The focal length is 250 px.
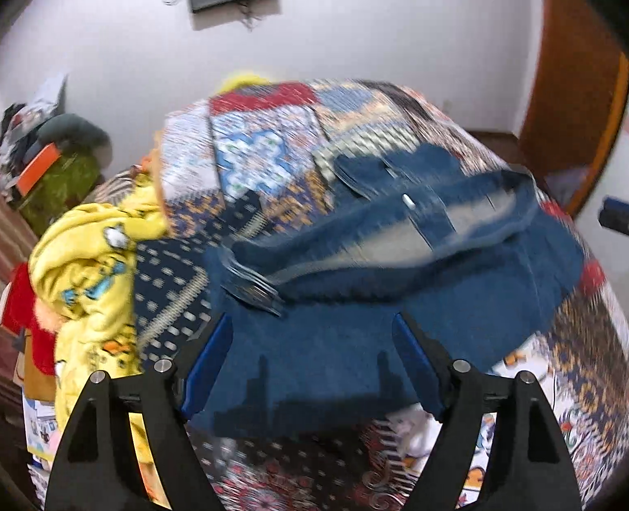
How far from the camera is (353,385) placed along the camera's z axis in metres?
0.17

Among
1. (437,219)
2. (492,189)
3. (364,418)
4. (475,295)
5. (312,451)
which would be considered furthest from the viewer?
(492,189)

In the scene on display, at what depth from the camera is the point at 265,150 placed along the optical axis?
43.0 centimetres

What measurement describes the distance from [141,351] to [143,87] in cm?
132.6

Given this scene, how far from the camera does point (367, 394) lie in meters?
0.16

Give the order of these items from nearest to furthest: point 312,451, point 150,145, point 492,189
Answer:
1. point 312,451
2. point 492,189
3. point 150,145

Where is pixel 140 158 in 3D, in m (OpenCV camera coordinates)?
(-1.033, -0.567, 1.147)

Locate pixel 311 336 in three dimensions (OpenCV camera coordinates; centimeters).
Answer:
(-0.3, 6.5, 19.7)

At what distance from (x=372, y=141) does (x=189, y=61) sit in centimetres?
111.9

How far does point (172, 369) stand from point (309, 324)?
0.14 m

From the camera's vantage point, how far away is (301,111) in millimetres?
469

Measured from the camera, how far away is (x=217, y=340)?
0.297 feet

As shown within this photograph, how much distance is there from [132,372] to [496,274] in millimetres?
429

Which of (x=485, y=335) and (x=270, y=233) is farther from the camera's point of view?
(x=270, y=233)

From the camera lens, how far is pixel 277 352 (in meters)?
0.19

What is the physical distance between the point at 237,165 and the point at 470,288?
1.318 feet

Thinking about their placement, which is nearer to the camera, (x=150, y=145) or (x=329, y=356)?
(x=329, y=356)

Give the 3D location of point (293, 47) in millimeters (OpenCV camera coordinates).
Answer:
(-101, -1015, 917)

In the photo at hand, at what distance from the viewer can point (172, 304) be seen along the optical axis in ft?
0.85

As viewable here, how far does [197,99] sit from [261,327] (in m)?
1.30

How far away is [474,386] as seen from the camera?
5.8 centimetres

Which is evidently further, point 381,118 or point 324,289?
point 381,118

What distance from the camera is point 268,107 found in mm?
461
